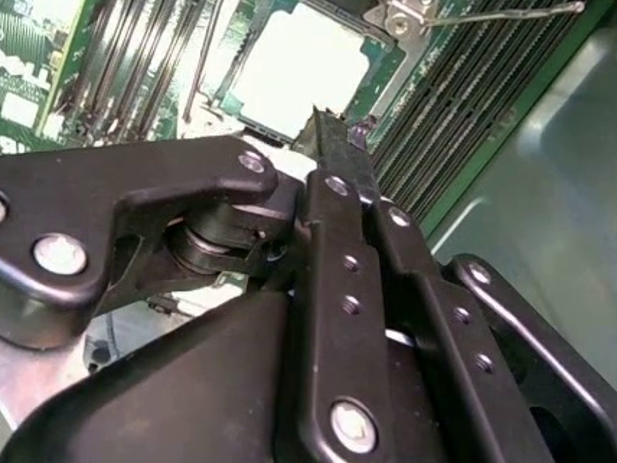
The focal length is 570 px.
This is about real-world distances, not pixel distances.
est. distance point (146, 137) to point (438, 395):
18.2 centimeters
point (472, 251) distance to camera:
23.9 centimeters
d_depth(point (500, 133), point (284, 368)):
16.3 centimeters
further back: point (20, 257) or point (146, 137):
point (146, 137)
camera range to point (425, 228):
26.4 centimeters
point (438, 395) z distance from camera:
8.5 centimeters
